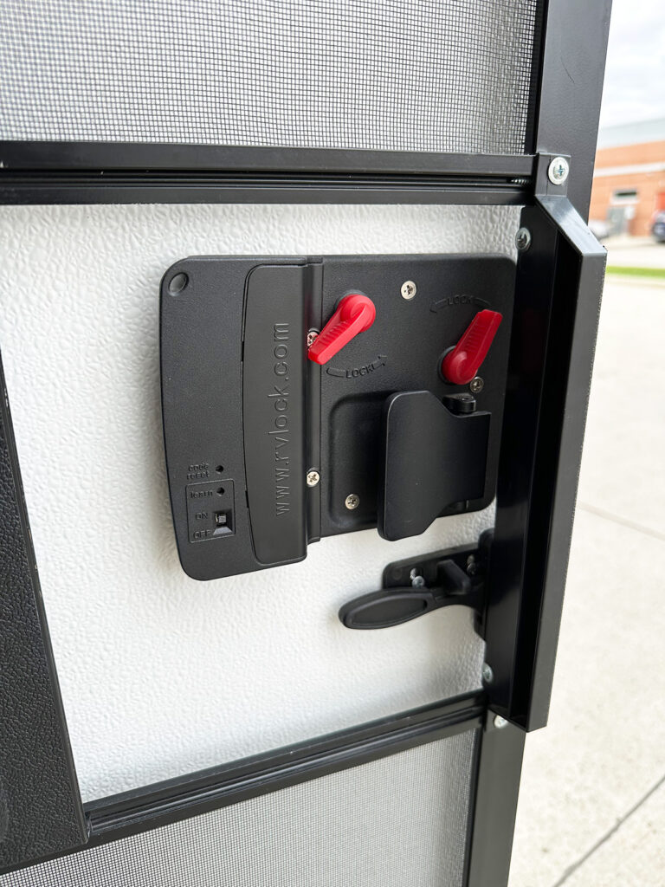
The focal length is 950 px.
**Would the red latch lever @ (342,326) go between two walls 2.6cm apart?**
Yes

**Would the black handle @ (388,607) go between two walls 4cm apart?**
Yes

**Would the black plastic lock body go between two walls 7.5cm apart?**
No

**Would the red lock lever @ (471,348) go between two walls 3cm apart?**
Yes

